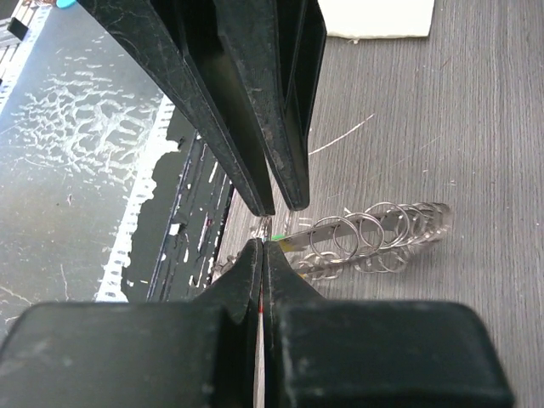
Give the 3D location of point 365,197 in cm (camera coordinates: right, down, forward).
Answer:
(8.5, -0.9, 29.0)

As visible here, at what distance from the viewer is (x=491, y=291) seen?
23.5cm

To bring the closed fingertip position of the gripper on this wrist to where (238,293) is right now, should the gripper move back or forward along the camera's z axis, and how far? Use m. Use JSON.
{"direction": "back", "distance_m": 0.063}

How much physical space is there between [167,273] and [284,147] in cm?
25.9

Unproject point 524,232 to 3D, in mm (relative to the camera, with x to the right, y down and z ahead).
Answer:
(187, 18, 240)

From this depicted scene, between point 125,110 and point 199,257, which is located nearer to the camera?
point 199,257

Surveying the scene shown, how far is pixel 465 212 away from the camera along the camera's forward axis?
0.845 feet

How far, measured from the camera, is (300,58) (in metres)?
0.131

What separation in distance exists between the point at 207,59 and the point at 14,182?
499 mm

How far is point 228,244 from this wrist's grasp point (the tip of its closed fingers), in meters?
0.176

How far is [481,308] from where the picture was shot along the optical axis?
23.4 cm

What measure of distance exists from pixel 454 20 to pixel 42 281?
0.521 metres

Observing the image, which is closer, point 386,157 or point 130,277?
point 386,157

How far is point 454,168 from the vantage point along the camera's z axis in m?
0.272

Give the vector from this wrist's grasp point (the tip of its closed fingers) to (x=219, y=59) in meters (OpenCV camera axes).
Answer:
(-0.014, -0.067, -0.038)

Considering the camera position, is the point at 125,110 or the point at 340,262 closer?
the point at 340,262

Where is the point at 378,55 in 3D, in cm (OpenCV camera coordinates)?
(11.2, -15.3, 33.3)

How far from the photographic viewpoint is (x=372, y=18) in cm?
34.3

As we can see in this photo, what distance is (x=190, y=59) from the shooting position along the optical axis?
99 millimetres

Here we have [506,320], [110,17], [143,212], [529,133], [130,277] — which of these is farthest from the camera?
[143,212]

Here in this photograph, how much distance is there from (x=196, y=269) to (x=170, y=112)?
0.655ft

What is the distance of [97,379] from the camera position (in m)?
0.030

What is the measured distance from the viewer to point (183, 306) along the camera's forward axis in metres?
0.034

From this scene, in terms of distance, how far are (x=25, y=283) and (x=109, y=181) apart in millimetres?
156

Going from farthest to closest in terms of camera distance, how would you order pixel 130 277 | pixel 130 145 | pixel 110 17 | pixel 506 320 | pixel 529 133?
pixel 130 145 → pixel 130 277 → pixel 529 133 → pixel 506 320 → pixel 110 17

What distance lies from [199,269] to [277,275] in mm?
236

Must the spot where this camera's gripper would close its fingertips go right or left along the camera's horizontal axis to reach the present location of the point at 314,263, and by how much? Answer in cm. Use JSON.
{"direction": "right", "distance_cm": 4.2}
